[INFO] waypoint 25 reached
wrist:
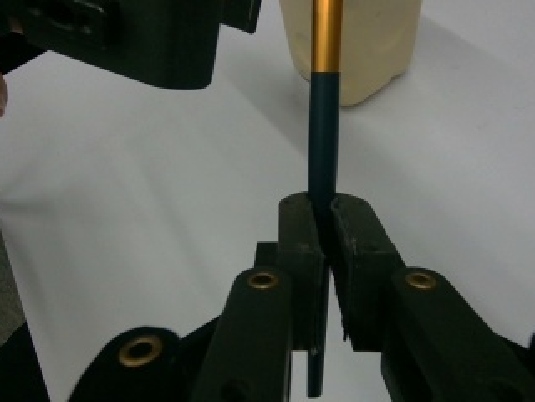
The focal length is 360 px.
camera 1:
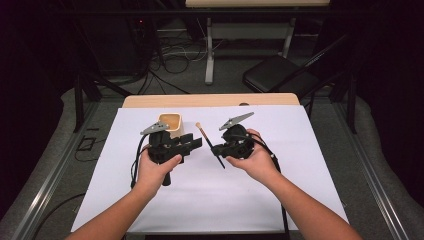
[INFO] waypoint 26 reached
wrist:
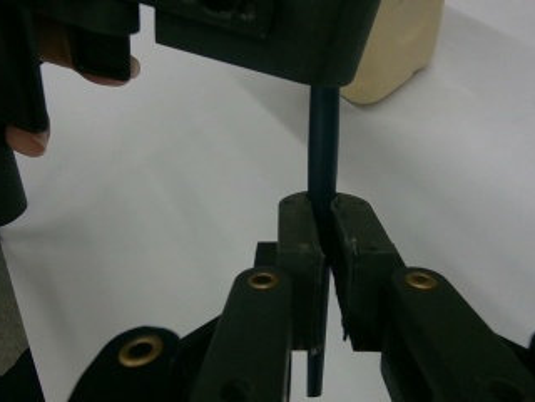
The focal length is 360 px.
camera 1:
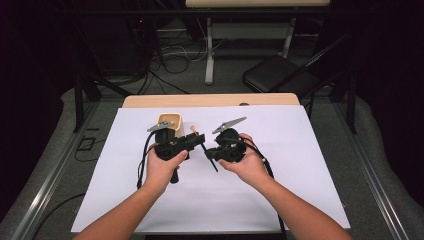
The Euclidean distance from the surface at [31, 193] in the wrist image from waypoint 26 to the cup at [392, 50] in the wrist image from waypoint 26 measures 12 in.
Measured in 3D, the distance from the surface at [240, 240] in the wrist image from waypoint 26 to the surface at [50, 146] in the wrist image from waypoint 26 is 9 in.
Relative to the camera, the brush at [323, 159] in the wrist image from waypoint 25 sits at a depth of 3 in.
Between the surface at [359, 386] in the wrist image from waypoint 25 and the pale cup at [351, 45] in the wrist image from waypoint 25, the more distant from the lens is the pale cup at [351, 45] in the wrist image from waypoint 25.
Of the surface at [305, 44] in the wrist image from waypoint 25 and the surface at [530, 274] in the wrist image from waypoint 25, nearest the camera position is the surface at [530, 274] in the wrist image from waypoint 25.
